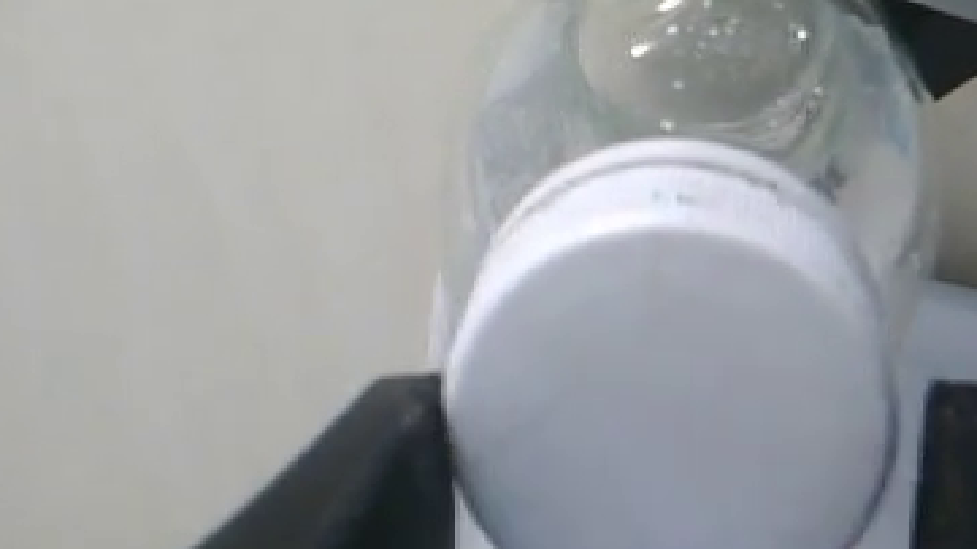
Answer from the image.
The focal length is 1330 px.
From the end effector fingertips to the bottle at (694, 250) it is 2.5 centimetres.
In its own frame, the gripper should go toward the small round white plastic cap by 0.3 centimetres left and 1.3 centimetres up.
